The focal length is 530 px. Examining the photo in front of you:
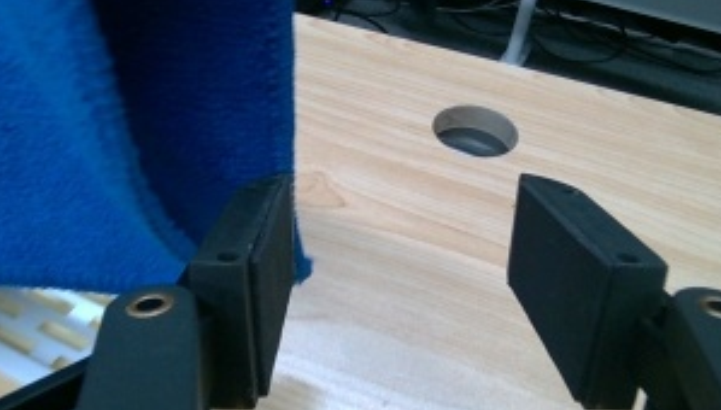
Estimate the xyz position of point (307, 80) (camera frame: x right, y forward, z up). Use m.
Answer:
(-0.034, 0.337, 0.080)

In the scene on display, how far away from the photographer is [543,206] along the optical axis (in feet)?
0.305

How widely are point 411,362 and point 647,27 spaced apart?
6.124 feet

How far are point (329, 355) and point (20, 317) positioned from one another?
11.5 cm

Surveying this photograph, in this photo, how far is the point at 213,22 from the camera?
0.336 ft

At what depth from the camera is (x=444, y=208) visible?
26.1 centimetres

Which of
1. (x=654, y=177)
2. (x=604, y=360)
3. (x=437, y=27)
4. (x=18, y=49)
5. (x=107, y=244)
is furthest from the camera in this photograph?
(x=437, y=27)

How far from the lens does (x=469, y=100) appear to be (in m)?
0.329

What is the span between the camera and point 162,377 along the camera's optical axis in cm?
5.6

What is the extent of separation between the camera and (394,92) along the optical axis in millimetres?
331

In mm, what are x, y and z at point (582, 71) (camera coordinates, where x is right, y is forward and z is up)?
(670, 1571, 404)

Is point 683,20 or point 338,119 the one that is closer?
point 338,119

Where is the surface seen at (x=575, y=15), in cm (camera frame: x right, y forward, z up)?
(72.8, 175.9, 64.2)

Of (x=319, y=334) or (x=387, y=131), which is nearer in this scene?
(x=319, y=334)

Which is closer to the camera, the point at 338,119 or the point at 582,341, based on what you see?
the point at 582,341

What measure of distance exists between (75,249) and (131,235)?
0.018 m

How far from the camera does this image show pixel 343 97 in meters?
0.326

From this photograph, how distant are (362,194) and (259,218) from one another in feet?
0.601

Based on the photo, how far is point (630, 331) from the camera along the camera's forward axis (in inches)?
2.98

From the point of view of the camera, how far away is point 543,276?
0.093m

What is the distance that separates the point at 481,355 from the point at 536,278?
11.8 centimetres

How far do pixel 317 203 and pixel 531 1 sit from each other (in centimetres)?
136.1

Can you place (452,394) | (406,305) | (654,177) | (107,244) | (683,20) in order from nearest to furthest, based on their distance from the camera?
(107,244)
(452,394)
(406,305)
(654,177)
(683,20)
